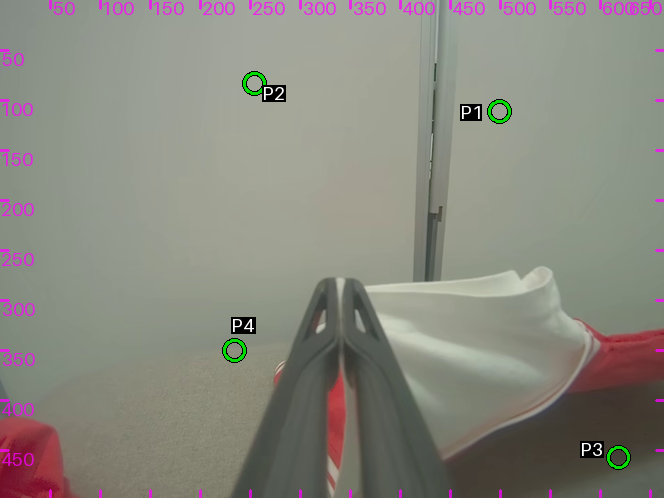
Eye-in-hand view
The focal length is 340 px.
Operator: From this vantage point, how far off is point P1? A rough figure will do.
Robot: About 69 cm from the camera.
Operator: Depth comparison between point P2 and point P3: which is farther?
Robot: That's point P2.
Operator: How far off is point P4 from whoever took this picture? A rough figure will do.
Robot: Estimated at 46 cm.
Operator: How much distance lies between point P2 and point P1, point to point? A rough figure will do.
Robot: It comes to 49 cm.
